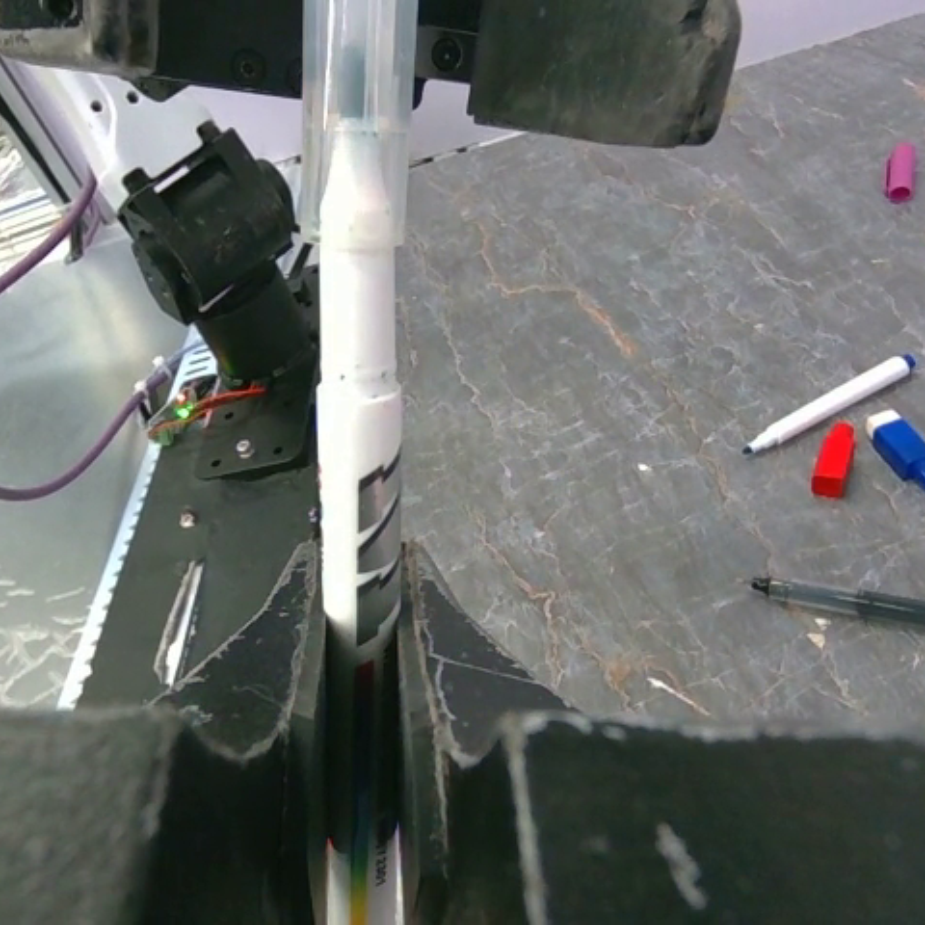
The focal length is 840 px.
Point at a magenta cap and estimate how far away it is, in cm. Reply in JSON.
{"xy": [898, 168], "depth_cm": 45.4}
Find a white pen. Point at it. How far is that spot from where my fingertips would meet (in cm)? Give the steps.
Where the fingertips would meet: at (366, 559), depth ≈ 15.0 cm
White pen: at (893, 370), depth ≈ 36.6 cm
Ahead = object depth - fingertip depth = 36.6 - 15.0 = 21.6 cm
Right of the fingertips ≈ 23.0 cm
Down from the fingertips ≈ -5.8 cm
Straight-line distance = √(ahead² + right² + down²) = √(21.6² + 23.0² + (-5.8)²) = 32.1 cm
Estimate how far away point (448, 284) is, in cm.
54.7
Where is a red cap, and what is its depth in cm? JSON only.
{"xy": [831, 473], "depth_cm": 33.7}
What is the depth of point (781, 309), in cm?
42.6
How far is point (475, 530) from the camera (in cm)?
39.7
